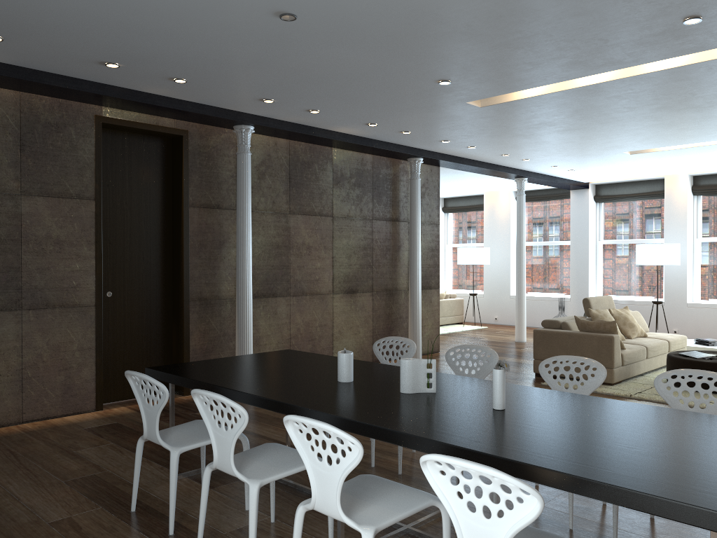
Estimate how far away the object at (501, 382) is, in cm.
293.6
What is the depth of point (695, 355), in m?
6.93
